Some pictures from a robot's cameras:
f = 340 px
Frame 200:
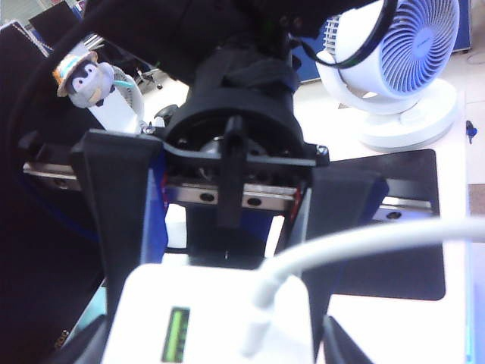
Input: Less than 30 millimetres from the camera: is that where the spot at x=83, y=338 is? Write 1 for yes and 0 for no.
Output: 0
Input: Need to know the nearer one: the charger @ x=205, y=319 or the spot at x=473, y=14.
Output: the charger @ x=205, y=319
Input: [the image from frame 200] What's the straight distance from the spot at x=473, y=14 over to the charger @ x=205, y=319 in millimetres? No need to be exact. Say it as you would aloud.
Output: three thousand seventy-eight millimetres
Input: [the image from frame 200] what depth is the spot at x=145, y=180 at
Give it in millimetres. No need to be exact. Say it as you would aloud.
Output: one hundred fourteen millimetres
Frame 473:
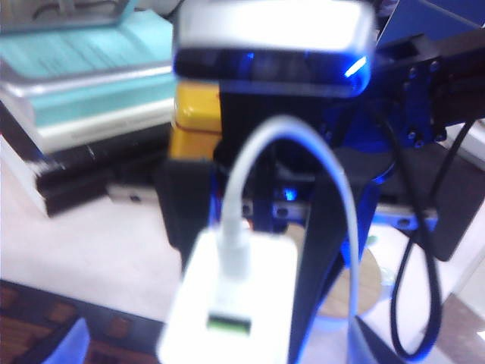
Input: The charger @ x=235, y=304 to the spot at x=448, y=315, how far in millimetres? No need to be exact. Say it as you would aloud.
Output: three hundred eighty-one millimetres
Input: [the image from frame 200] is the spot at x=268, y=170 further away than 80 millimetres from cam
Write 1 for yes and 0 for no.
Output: 1
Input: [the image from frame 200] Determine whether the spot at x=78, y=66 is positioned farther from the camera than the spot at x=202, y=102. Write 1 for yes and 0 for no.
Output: 1
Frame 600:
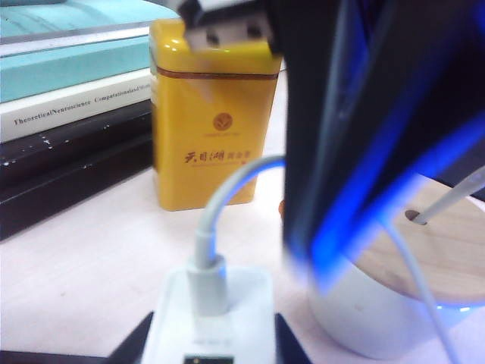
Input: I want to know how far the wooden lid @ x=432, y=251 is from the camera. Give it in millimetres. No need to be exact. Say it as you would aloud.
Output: one hundred seventy-one millimetres
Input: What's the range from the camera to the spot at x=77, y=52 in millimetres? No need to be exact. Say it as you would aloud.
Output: two hundred seventy millimetres
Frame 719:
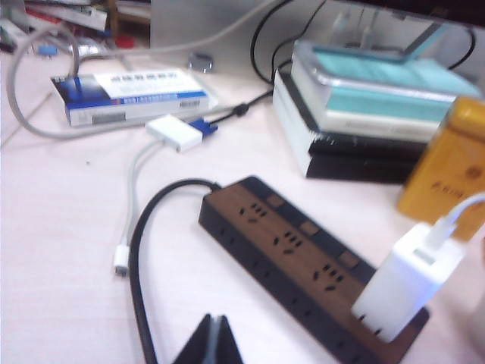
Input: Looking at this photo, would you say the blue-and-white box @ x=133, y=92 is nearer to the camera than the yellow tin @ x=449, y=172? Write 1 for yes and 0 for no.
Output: 0
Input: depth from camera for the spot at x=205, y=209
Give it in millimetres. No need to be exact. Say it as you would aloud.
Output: three hundred seventeen millimetres
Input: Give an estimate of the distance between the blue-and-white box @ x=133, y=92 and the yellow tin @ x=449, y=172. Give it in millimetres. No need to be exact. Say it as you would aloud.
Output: three hundred ninety-four millimetres
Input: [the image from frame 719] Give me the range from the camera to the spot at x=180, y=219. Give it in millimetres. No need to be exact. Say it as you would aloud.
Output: three hundred thirty-two millimetres
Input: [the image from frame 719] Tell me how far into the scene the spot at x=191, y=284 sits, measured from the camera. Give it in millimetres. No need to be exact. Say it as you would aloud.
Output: two hundred seventy-eight millimetres
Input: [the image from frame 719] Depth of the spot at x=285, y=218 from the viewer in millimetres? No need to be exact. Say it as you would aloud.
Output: three hundred fifteen millimetres
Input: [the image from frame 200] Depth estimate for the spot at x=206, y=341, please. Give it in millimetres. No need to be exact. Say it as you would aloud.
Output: seventy-three millimetres
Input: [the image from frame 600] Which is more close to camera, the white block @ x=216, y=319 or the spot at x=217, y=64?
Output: the white block @ x=216, y=319
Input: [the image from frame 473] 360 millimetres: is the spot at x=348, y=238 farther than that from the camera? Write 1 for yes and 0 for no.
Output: 0
